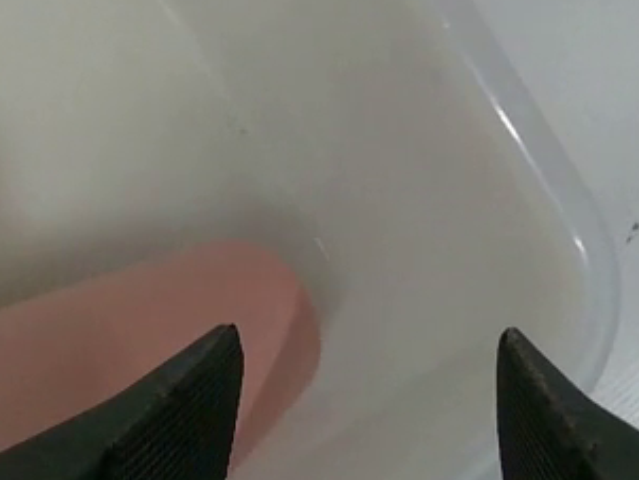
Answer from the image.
Please tell me the depth of the spot at (39, 245) as seen from the camera.
(1) 151mm (2) 75mm (3) 600mm (4) 301mm
-> 4
From this vantage point, how far off is the spot at (124, 52)?
(1) 314mm (2) 32mm (3) 69mm (4) 147mm
-> 1
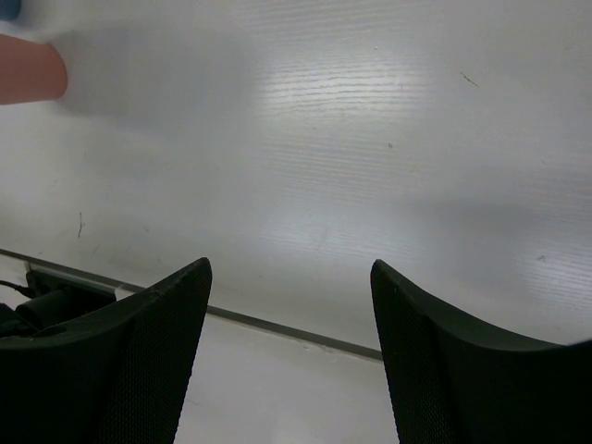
Please tell me the depth of the spot at (563, 163) as seen from the camera.
(1) 448mm (2) 247mm
-> 2
From this vantage point, how far off is the spot at (376, 363)?
(1) 1388mm (2) 348mm (3) 2774mm (4) 695mm
-> 2
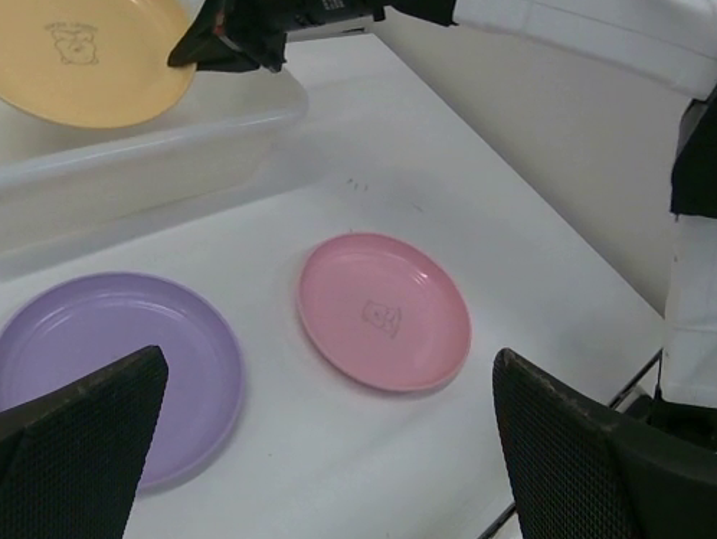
Please tell me the depth of the spot at (602, 111) as seen from the camera.
(1) 440mm (2) 797mm
-> 2
From this vantage point, how far off is the spot at (9, 189)?
(1) 424mm (2) 869mm
-> 1
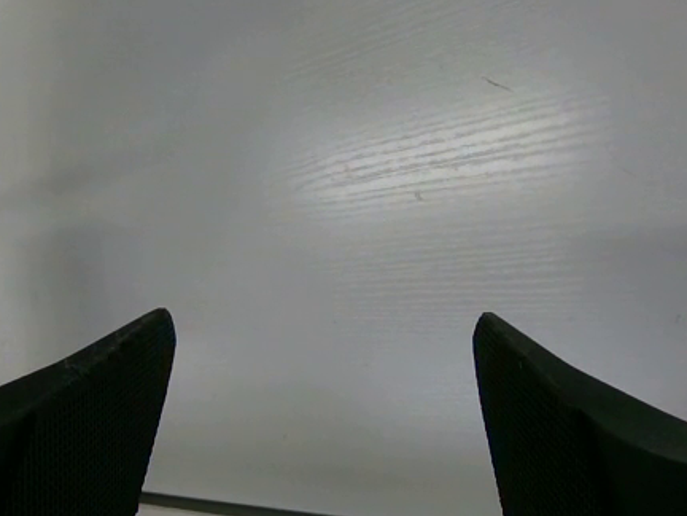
Please tell me the depth of the spot at (215, 306) as seen from the camera.
(1) 199mm (2) 434mm
-> 2
From this vantage point, how far off is the spot at (396, 27)?
(1) 333mm (2) 566mm
-> 1
